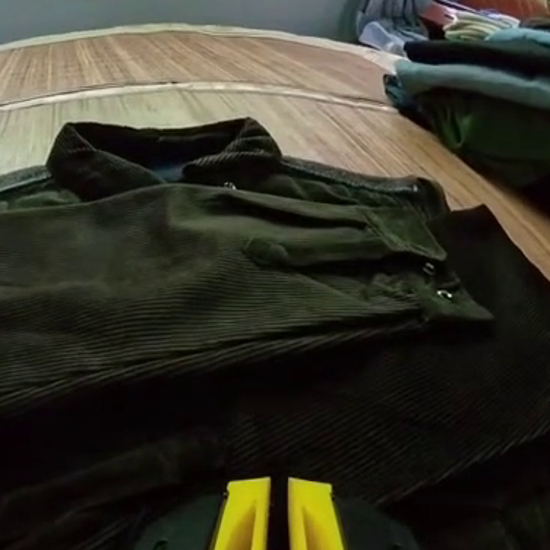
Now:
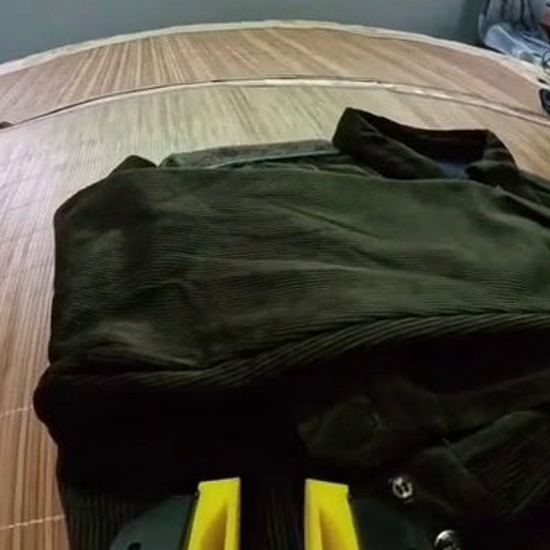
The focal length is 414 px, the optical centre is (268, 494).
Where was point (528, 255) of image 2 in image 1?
[202, 270]
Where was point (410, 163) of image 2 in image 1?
[112, 176]
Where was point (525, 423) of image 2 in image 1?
[83, 522]
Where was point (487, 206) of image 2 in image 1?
[184, 213]
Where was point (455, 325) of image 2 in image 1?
[3, 404]
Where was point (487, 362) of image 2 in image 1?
[55, 440]
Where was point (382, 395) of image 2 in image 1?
out of view
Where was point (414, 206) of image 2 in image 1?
[81, 233]
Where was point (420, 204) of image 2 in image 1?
[91, 227]
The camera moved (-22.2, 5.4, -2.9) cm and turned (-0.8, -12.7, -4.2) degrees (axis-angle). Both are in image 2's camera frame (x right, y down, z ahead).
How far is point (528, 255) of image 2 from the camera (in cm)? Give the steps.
Match in image 1: (202, 270)
Lens distortion: too large to triangulate
Estimated depth ≈ 31.2 cm
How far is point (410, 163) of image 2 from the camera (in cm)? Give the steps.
Match in image 1: (112, 176)
Lens distortion: too large to triangulate
Estimated depth ≈ 37.3 cm
